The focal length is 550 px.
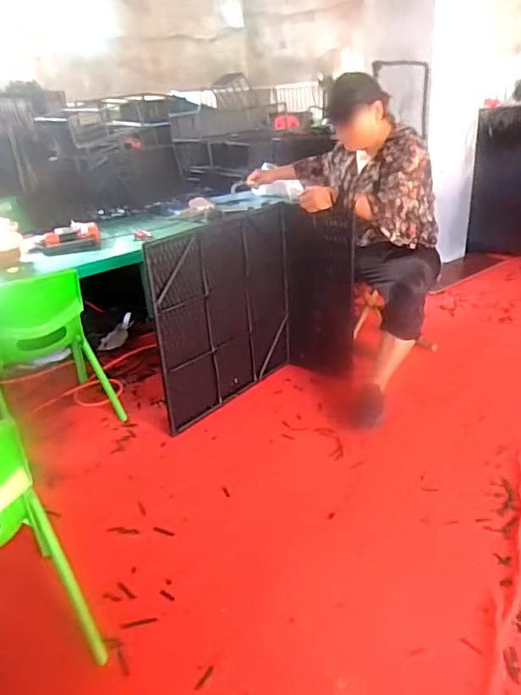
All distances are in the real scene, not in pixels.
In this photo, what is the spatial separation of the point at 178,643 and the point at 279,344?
1.21 metres

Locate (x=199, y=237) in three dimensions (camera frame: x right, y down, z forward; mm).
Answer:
(-184, -331, 1654)

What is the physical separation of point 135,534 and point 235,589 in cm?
32.7

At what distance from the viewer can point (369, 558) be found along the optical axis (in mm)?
1275

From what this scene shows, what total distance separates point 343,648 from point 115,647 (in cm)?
44.8

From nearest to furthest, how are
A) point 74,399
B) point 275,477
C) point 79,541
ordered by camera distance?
point 79,541, point 275,477, point 74,399

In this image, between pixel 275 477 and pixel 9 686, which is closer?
pixel 9 686

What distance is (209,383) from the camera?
6.100 feet

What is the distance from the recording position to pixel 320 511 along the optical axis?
1.44m

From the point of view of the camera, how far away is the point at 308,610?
1.15 metres

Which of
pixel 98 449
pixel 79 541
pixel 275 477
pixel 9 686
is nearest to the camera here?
pixel 9 686

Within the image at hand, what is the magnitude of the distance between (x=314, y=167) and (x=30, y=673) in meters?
1.99

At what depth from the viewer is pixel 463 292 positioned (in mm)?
2749

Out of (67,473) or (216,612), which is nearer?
(216,612)

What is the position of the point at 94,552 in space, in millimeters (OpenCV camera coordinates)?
(-402, 496, 1331)

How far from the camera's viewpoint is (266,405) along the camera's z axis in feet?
6.26

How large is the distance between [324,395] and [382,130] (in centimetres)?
94.9

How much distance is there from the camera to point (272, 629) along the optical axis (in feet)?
3.65

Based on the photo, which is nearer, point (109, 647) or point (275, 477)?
point (109, 647)

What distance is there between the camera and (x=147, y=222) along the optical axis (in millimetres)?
2366

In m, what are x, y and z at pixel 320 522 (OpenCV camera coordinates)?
(0.153, 0.444, 1.395)

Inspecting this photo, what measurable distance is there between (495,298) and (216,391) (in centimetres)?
151.4

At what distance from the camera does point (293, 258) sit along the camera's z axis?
6.606 feet
